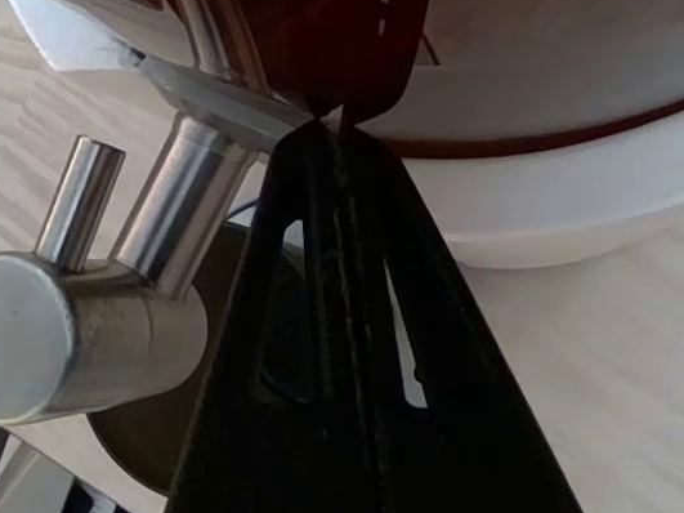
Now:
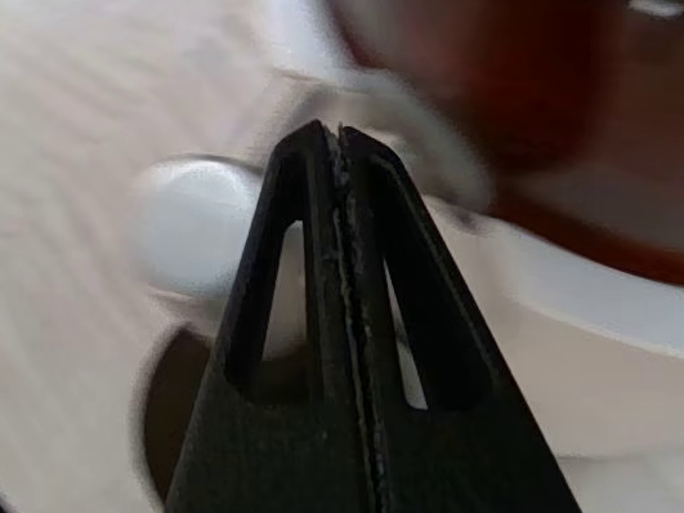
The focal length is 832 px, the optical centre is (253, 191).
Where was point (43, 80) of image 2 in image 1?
out of view
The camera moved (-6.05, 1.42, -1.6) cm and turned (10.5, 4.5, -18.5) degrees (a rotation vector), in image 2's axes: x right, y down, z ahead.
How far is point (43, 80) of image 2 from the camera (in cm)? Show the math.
Same point in image 1: out of view, so can't triangulate
Estimated depth ≈ 46.5 cm
